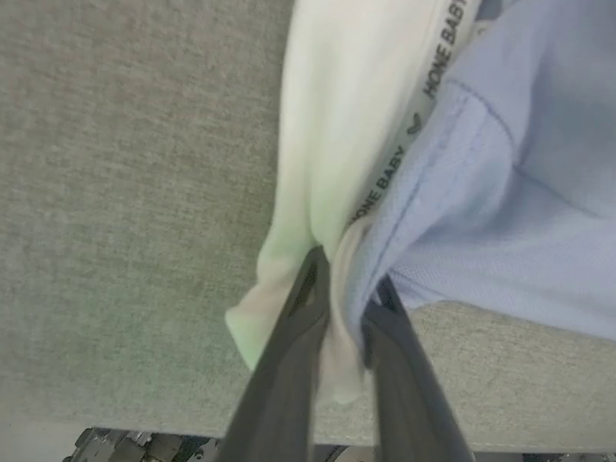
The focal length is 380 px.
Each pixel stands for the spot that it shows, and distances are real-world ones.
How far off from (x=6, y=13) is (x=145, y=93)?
3.2cm

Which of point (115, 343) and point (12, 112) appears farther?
point (115, 343)

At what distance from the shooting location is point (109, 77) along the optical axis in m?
0.09

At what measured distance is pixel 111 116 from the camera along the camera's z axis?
0.10 m

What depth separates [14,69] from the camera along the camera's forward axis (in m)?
0.09

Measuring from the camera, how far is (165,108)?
0.10 m

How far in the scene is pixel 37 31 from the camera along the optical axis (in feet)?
0.28

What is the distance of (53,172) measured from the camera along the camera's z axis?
0.10 metres

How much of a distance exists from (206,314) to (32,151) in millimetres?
62

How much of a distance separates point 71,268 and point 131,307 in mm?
19

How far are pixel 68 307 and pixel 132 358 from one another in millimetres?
23

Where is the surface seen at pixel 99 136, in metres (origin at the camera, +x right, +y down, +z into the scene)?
(-0.053, -0.024, 0.097)

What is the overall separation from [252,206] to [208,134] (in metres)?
0.02

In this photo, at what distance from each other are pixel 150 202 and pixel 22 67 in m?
0.04

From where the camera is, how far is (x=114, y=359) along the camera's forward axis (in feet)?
0.37

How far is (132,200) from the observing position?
4.03 inches

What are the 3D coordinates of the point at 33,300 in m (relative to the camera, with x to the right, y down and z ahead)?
(-0.076, 0.019, 0.105)

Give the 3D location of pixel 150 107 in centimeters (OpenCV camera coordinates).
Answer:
(-4.0, -3.2, 9.7)

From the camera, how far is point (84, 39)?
8.9cm
